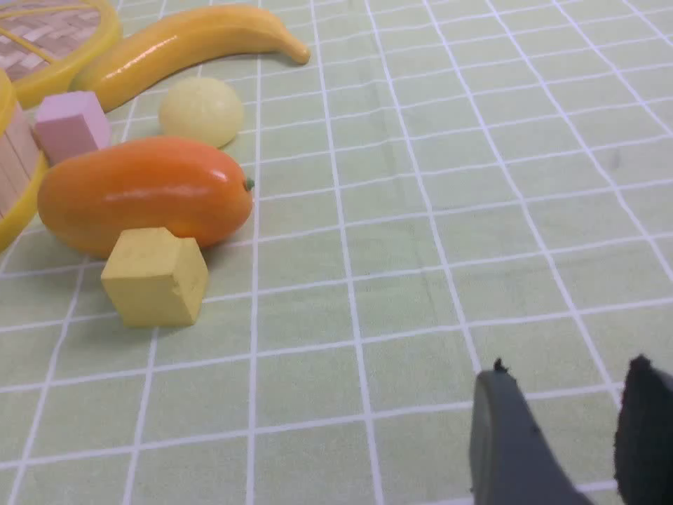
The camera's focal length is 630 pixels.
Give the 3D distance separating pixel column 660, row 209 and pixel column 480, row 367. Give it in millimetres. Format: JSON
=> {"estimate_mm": 127}
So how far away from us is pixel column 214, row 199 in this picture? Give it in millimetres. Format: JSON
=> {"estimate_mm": 300}
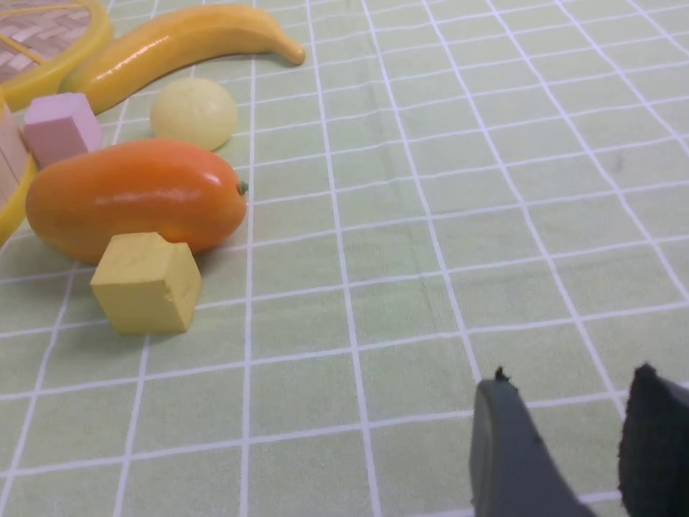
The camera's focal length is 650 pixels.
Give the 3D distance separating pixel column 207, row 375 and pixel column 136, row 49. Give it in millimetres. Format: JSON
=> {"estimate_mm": 286}
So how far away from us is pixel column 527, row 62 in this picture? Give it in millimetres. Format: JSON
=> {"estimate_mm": 423}
